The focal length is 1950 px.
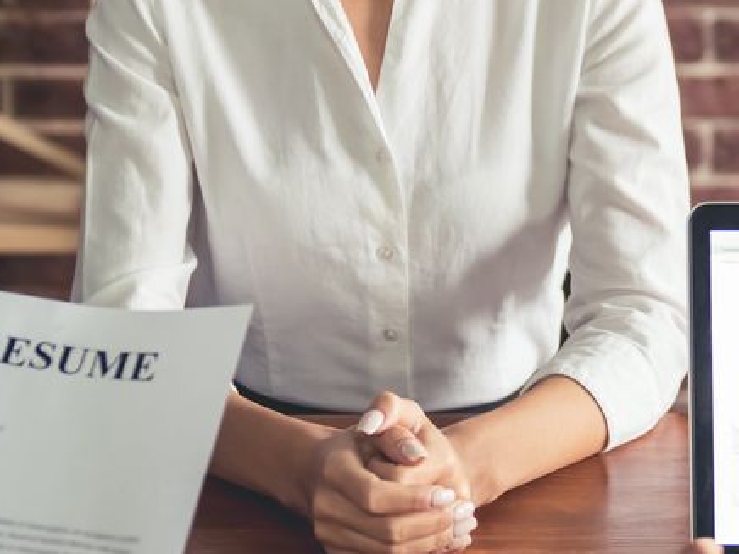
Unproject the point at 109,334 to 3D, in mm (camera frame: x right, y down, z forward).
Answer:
(-154, 34, 1156)

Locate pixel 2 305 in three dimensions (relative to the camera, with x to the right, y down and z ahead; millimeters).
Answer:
(-220, 17, 1170)

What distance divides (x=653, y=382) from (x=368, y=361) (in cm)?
33

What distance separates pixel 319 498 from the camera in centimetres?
130

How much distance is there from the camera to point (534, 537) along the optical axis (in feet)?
4.41

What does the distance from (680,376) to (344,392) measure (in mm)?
338

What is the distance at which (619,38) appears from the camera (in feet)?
5.72

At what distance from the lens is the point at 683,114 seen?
279 centimetres

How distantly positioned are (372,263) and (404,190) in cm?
7

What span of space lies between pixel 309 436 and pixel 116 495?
322 millimetres

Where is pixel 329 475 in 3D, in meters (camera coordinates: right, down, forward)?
(-0.03, 0.13, 1.29)

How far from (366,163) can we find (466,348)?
0.63ft

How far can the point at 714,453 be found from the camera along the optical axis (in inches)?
48.5

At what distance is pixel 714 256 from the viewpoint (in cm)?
122

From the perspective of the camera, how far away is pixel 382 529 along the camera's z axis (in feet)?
4.17

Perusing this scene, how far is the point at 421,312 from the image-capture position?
1790mm

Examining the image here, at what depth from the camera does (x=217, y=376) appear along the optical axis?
44.3 inches
